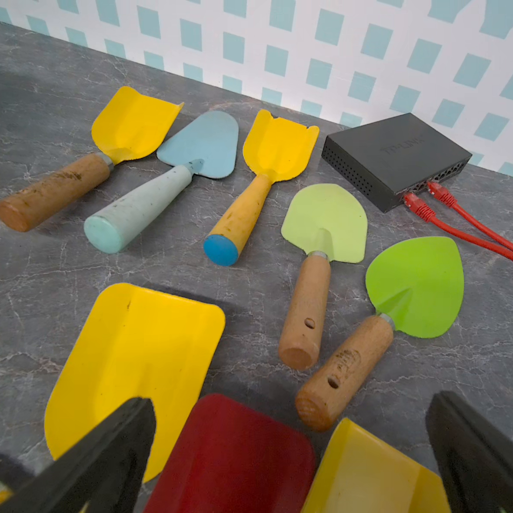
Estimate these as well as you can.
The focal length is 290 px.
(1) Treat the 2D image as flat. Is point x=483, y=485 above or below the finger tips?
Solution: below
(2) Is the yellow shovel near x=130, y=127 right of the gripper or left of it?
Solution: left
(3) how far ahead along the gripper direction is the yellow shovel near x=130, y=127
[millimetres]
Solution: 253
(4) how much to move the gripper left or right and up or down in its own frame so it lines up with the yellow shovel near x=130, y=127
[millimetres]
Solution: left 165, up 61
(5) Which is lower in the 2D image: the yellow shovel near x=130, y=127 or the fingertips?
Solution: the fingertips
